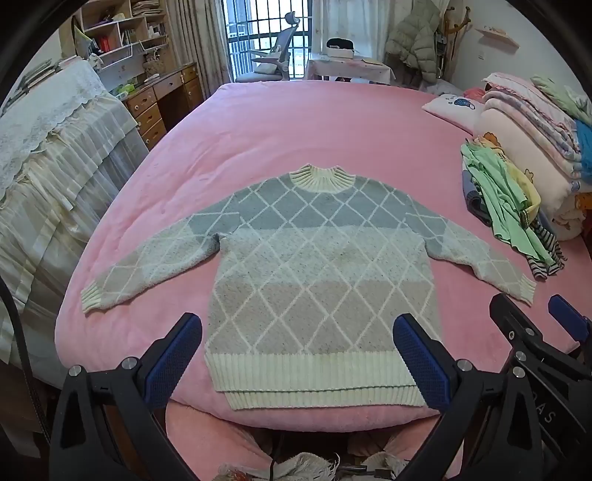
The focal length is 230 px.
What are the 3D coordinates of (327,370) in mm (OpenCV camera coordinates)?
(52, 187, 322)

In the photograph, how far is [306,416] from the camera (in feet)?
0.951

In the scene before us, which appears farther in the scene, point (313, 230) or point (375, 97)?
point (375, 97)

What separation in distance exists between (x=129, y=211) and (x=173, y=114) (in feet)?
6.299

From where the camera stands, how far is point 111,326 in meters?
0.354

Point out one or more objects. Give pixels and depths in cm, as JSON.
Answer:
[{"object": "bed", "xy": [296, 122], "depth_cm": 81.1}, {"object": "knitted diamond-pattern sweater", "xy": [314, 266], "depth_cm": 43.9}]

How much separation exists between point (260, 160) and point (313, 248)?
0.366m

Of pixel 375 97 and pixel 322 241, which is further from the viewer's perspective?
pixel 375 97

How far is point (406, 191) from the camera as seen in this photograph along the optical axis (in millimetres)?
576

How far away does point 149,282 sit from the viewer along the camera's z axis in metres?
0.407

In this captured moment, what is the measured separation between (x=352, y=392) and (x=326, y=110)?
105.0 cm

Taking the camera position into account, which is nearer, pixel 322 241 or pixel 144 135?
pixel 322 241

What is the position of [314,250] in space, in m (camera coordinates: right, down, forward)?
(0.040, -0.003, 0.460)

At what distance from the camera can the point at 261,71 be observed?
168.8 cm

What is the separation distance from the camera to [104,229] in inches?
19.58

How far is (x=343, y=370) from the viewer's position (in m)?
0.321

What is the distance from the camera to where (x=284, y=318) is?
1.243 feet

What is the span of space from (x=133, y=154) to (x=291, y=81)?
1140 millimetres
